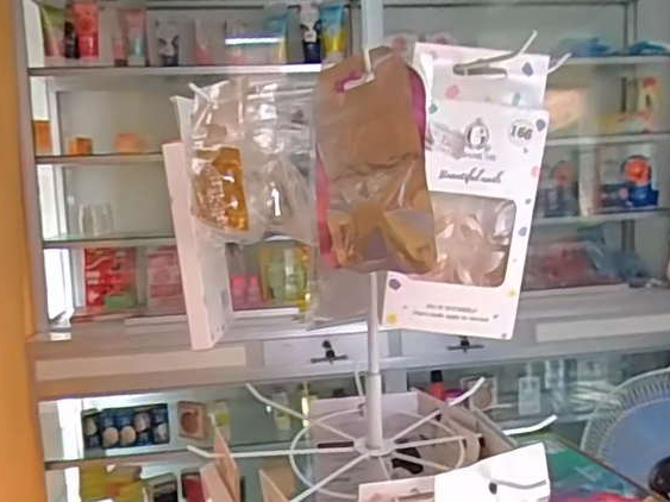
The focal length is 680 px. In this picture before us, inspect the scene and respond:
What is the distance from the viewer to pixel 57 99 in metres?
2.00

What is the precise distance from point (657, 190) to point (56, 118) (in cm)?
184.2

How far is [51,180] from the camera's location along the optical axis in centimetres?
200.8

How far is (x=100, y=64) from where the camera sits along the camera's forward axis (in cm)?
180.5

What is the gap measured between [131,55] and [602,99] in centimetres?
148.7

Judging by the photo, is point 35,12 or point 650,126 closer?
point 35,12

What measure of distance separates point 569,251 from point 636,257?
26.5 centimetres

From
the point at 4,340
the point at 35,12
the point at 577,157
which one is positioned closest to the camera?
the point at 4,340

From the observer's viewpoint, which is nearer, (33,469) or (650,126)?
(33,469)

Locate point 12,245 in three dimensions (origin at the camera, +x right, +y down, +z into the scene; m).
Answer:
(-0.749, -0.012, 1.586)

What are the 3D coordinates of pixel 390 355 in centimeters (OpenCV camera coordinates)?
(14.9, 27.6, 180.5)

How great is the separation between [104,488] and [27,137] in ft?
3.16

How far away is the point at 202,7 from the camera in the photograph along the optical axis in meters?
1.92

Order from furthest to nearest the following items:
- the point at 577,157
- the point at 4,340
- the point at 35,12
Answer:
the point at 577,157
the point at 35,12
the point at 4,340

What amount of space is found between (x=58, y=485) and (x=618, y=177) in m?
1.95

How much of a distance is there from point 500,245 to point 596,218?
2169 millimetres

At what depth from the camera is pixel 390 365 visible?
1817 millimetres

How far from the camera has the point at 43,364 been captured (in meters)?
1.86

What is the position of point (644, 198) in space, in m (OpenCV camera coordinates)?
(0.970, -0.166, 2.129)

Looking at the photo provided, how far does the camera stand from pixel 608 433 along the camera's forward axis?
4.505 ft

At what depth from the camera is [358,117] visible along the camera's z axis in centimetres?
30.1

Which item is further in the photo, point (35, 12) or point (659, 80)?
point (659, 80)

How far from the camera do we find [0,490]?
1.42 metres
